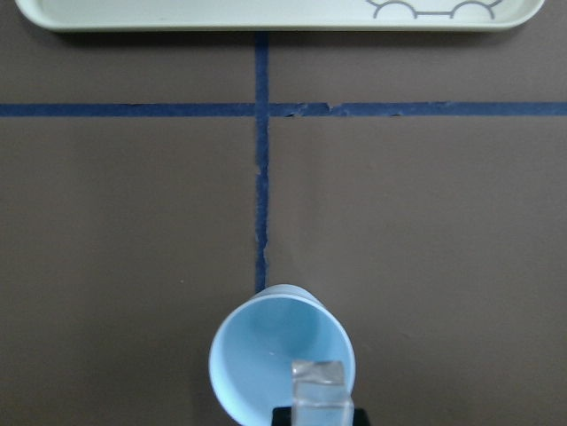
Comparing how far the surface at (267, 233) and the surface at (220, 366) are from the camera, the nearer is the surface at (220, 366).
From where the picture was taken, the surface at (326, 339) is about 10.6 in away.
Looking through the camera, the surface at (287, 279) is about 11.8 in away.
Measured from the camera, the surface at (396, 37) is 11.6 in away.
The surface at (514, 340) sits 11.6 in from the camera.
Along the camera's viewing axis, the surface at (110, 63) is 11.9 in out.
